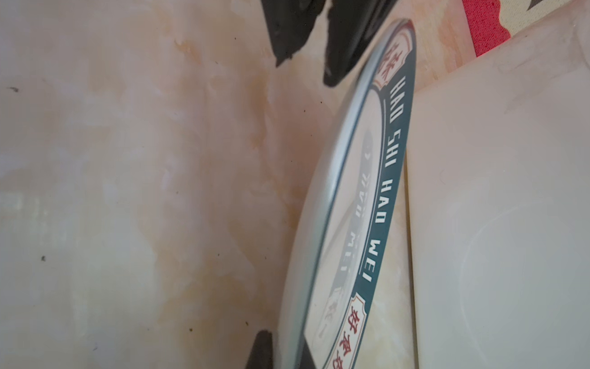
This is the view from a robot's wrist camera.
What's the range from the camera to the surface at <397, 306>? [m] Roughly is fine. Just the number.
0.24

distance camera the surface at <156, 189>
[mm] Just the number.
138

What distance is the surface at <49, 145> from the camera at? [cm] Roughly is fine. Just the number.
11

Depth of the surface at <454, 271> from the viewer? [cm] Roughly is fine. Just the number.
23

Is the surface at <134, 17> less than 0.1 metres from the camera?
no

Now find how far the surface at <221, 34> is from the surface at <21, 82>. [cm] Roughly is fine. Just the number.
11

